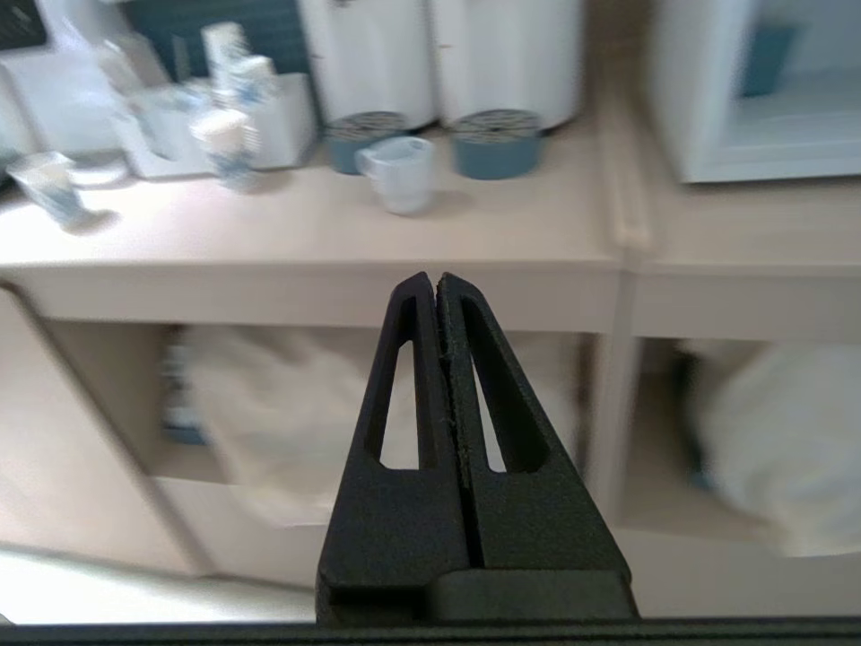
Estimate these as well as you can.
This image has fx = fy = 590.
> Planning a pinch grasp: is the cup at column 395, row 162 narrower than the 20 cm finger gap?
Yep
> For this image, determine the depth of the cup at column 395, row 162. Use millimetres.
About 682 mm from the camera.
